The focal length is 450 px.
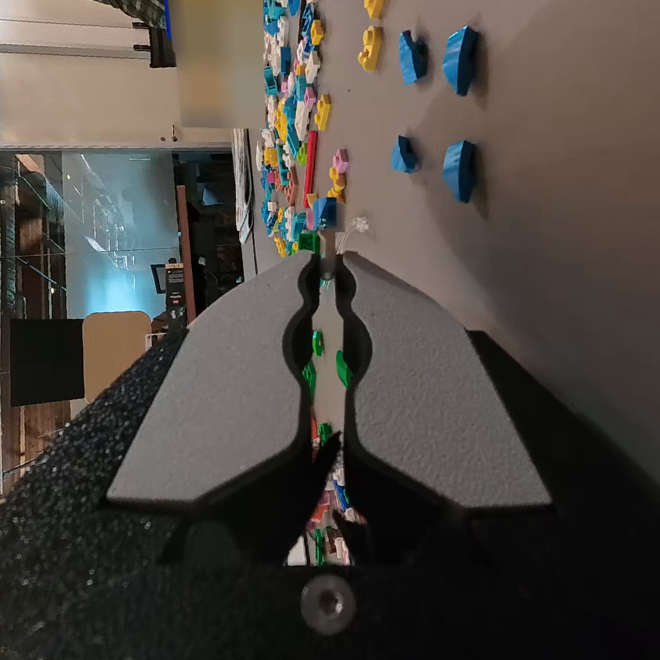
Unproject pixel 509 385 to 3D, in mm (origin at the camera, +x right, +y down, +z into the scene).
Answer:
(33, 9, 84)

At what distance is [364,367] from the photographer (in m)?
0.091

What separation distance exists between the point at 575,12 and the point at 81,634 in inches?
4.63

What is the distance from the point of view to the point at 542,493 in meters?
0.068

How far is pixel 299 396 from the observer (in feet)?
0.266

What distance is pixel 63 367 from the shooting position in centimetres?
158.8

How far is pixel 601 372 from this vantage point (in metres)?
0.085

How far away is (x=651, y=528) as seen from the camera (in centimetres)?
6.4

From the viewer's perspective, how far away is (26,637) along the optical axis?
0.053m

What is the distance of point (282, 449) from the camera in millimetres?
72

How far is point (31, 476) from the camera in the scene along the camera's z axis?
2.68 inches

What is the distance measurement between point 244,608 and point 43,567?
0.027m

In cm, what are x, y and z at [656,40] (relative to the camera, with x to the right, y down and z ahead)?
(5.0, -4.5, 6.6)

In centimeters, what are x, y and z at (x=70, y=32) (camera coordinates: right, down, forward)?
(-238.2, -274.9, 386.7)
